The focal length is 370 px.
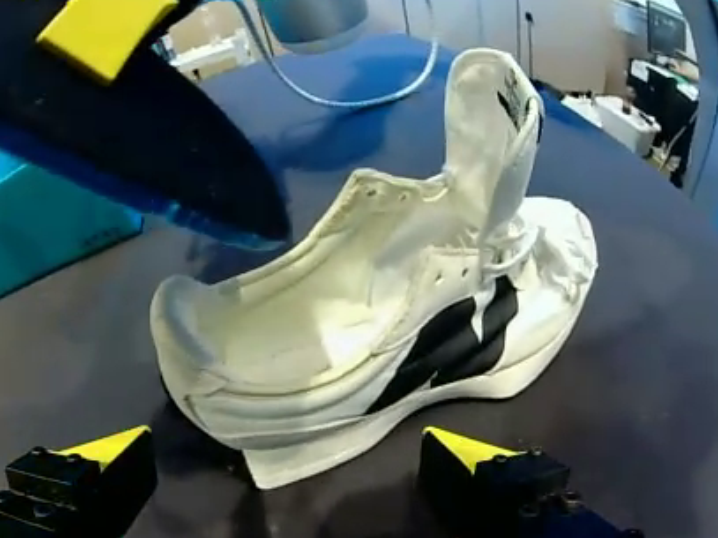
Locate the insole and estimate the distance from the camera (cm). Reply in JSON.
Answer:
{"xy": [30, 80], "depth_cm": 3.9}

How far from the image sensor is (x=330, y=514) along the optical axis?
17.0 cm

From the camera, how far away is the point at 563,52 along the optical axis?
6.554 ft

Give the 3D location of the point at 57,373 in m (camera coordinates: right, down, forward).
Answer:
(-0.263, 0.091, 0.241)

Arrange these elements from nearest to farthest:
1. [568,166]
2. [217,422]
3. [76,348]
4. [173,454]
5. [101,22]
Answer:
1. [101,22]
2. [217,422]
3. [173,454]
4. [76,348]
5. [568,166]

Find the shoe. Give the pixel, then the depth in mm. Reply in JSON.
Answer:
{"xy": [399, 327], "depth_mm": 138}

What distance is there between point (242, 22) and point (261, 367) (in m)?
2.251

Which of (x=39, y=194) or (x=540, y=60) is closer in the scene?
(x=39, y=194)

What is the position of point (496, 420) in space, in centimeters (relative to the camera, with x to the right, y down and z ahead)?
(8.5, 8.7, 19.9)

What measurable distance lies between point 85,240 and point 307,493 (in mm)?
362

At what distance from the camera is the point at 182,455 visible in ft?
0.639

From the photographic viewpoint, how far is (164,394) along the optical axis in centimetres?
22.7

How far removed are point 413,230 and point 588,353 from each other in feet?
0.514

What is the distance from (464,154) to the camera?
0.173 meters

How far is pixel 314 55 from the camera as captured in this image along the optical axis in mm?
798

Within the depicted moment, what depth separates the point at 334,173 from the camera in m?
0.395

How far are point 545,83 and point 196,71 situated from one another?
218.1 cm

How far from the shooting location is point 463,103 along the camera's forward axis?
0.157 metres

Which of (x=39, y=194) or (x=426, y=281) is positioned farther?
(x=39, y=194)
